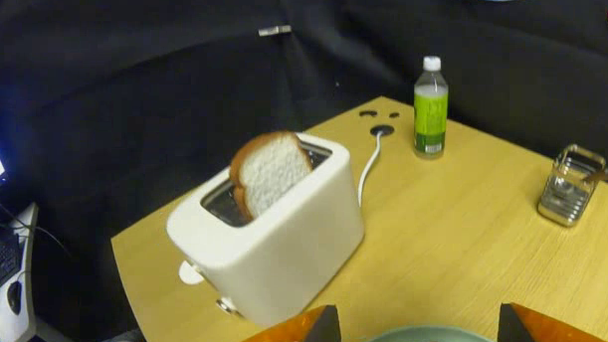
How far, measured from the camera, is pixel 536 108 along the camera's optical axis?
0.52m

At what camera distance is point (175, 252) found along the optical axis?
0.52m

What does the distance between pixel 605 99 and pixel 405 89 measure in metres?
0.52

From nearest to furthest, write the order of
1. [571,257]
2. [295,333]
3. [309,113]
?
1. [295,333]
2. [571,257]
3. [309,113]

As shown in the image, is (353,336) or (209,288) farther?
(209,288)

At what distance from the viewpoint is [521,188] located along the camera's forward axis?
0.46 metres

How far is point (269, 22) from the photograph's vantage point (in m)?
0.96

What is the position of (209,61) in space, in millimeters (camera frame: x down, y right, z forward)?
(-374, -317, 932)

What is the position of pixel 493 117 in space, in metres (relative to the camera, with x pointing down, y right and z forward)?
(-0.142, 0.405, 0.620)

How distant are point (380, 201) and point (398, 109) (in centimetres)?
38.2

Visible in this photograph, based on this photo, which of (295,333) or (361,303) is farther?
(361,303)

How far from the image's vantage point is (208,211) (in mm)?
320

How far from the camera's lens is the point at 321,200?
0.33 metres

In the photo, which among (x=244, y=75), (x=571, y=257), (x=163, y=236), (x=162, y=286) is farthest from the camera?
(x=244, y=75)

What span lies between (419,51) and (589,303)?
69.9 centimetres

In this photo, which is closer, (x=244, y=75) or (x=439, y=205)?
(x=439, y=205)

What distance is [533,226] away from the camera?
0.39 m

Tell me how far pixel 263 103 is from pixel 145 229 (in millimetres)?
641

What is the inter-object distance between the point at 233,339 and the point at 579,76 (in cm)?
73.5

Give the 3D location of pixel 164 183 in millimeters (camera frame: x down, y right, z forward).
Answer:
(39, -471, 1013)

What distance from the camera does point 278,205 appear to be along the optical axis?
0.985 feet

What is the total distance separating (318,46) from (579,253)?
92.5cm

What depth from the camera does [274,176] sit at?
1.022ft
